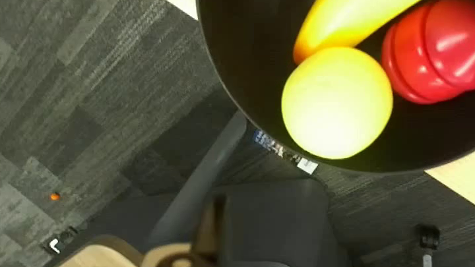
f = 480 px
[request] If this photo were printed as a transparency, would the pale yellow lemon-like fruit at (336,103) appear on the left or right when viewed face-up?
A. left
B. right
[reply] B. right
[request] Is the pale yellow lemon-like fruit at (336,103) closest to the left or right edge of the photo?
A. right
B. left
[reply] A. right
